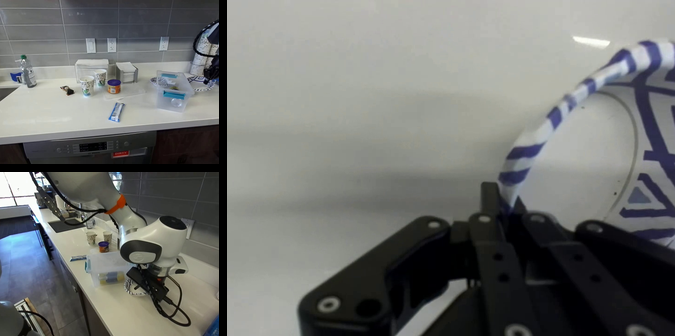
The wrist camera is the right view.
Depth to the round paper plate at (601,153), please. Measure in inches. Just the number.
8.4

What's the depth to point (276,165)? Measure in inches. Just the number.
8.3

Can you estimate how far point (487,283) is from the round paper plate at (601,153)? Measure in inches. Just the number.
6.1

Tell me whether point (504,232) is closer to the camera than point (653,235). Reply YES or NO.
YES

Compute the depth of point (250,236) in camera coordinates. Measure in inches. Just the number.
9.1

